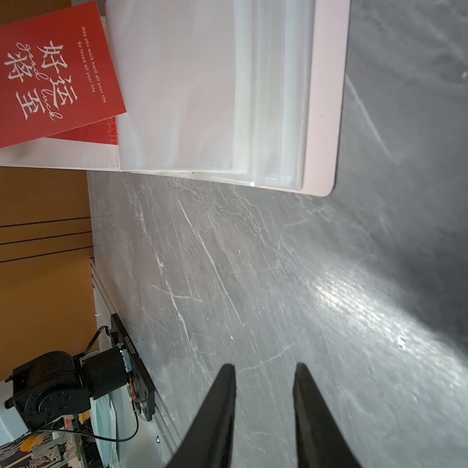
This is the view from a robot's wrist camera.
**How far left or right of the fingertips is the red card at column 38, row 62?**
Left by 215mm

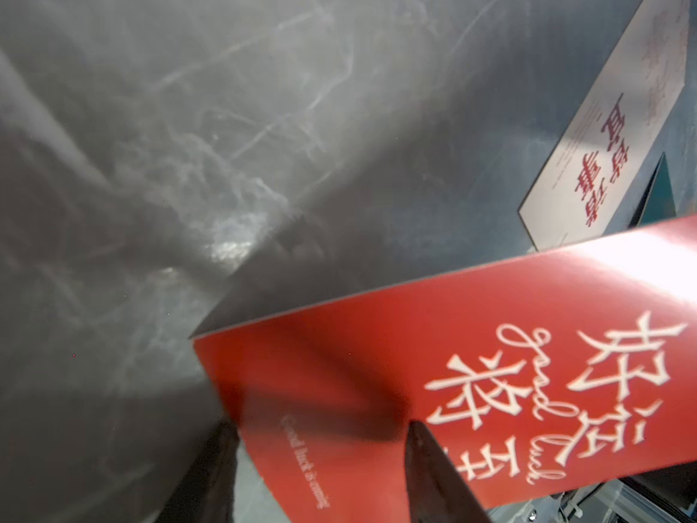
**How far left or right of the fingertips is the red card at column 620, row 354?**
Right by 70mm

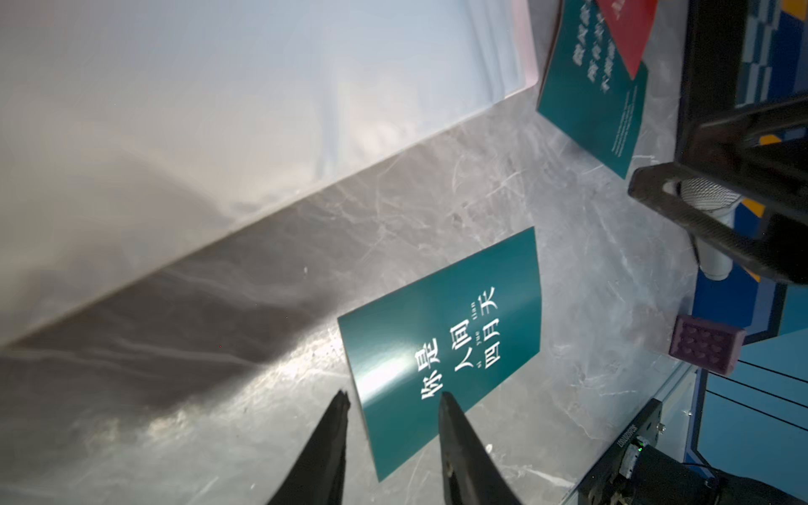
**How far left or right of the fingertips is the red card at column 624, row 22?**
Right by 172mm

